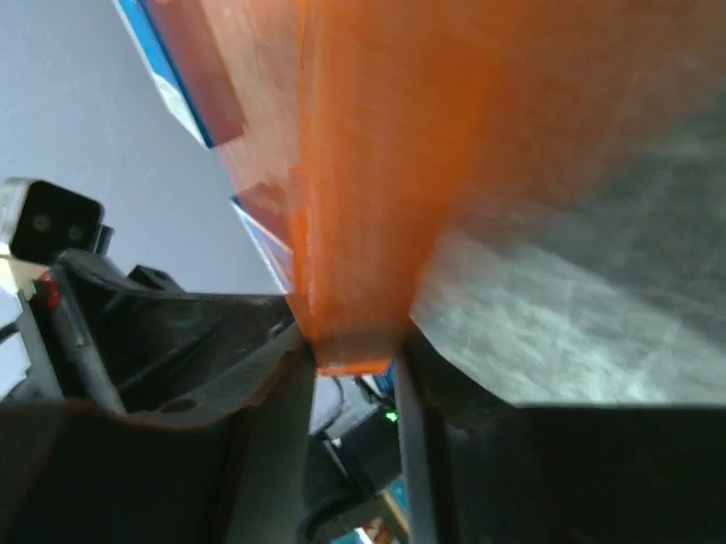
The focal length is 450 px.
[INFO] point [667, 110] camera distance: 4 inches.
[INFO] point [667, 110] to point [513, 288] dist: 4 inches.
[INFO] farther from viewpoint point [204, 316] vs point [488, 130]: Point [204, 316].
